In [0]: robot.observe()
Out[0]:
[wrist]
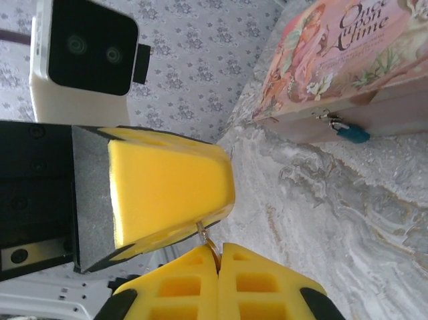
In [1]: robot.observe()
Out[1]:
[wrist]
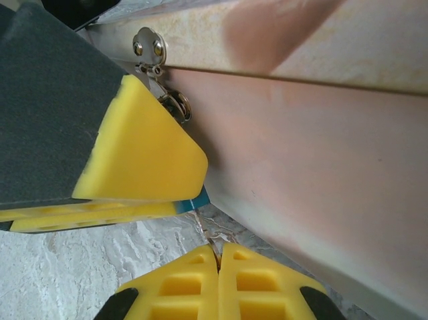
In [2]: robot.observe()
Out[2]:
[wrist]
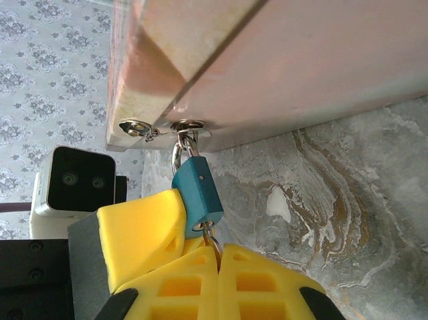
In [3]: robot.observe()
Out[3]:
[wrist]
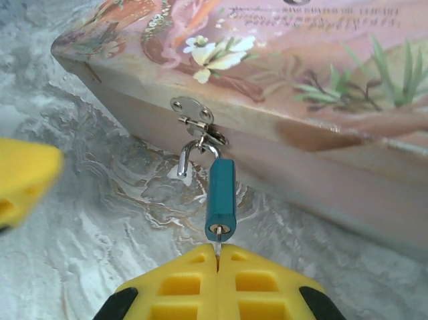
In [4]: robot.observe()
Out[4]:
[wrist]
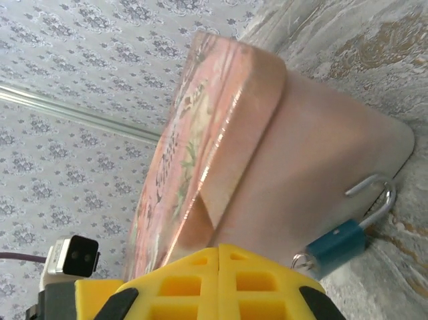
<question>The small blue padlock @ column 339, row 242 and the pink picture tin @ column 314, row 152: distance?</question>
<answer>4.7 cm</answer>
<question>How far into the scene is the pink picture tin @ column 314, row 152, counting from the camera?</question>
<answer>9.9 cm</answer>
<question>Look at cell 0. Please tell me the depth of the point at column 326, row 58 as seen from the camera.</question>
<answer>28.8 cm</answer>
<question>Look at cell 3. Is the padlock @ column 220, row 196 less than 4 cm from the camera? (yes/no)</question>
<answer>no</answer>
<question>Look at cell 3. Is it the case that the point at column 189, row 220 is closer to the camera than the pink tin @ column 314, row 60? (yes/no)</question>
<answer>no</answer>
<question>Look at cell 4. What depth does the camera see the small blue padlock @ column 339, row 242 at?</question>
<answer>11.6 cm</answer>
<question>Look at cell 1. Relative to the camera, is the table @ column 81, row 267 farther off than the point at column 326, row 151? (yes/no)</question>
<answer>yes</answer>
